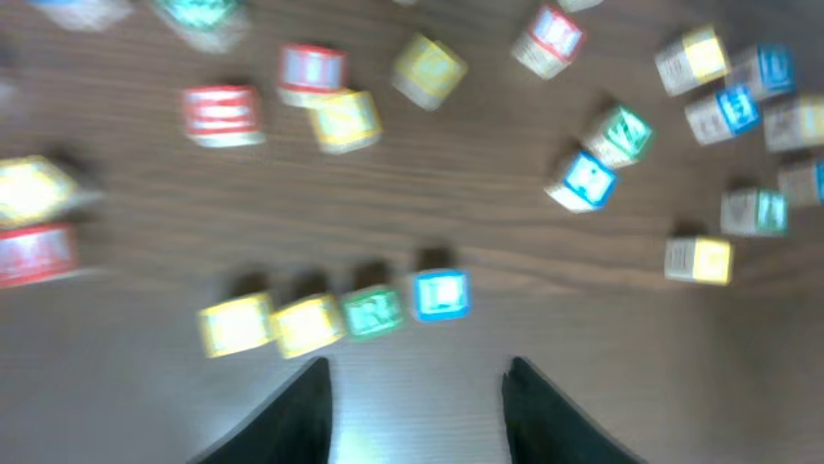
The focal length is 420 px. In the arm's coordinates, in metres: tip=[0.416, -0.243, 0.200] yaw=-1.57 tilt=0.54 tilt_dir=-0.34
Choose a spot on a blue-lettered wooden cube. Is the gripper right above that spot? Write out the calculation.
Blue-lettered wooden cube: pixel (722, 116)
Where the gripper would land: (359, 298)
Gap right in the picture ≈ 0.276 m
Gap up in the picture ≈ 0.136 m
Picture right, in the arm's axes = (cos(yaw), sin(yaw)) = (cos(-1.57), sin(-1.57)) = (0.001, -1.000)
Picture up, in the arm's axes = (-sin(yaw), cos(yaw)) = (1.000, 0.001)
Move = gap right × picture right + gap up × picture up = 0.276 × (0.001, -1.000) + 0.136 × (1.000, 0.001) = (0.136, -0.276) m
Goal = tip + move = (0.416, -0.243) + (0.136, -0.276) = (0.552, -0.519) m
Distance to move = √(0.136² + (-0.276)²) = 0.308 m
Lined up (within 0.02 m)? 0.308 ≥ 0.02, so no
